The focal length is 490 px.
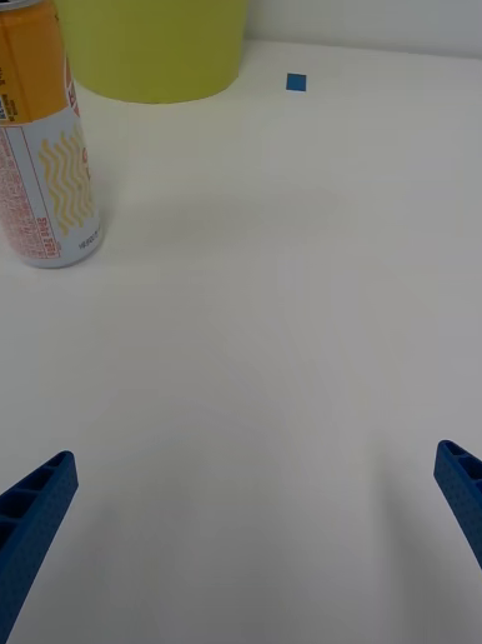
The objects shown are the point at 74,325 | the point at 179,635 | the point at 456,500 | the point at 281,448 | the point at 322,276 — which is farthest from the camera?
the point at 322,276

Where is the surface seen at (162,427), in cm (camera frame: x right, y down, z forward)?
(-3.4, 4.6, 21.7)

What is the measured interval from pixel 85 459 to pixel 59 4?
0.36 metres

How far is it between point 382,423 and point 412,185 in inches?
8.20

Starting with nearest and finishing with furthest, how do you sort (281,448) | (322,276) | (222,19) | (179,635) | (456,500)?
(456,500), (179,635), (281,448), (322,276), (222,19)

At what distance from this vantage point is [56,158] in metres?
0.23

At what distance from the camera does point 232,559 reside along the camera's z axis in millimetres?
182

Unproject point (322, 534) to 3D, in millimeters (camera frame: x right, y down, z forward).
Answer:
(32, 82, 189)

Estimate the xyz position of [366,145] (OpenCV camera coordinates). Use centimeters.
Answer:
(10.1, -14.2, 39.3)

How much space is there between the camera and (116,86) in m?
0.41

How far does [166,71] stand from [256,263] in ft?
0.71

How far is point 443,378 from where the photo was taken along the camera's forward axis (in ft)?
0.79

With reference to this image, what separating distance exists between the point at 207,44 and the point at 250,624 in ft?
1.33

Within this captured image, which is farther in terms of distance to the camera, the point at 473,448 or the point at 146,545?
the point at 473,448

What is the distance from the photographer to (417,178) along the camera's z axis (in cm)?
36.5

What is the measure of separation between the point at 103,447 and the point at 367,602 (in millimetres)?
120

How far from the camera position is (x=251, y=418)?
222mm

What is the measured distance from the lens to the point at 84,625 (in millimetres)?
166

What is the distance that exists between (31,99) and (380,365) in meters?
0.20

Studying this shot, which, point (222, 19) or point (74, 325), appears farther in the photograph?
point (222, 19)

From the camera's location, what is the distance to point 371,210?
0.33m

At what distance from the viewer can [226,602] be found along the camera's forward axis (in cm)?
17.2

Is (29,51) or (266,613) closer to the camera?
(266,613)
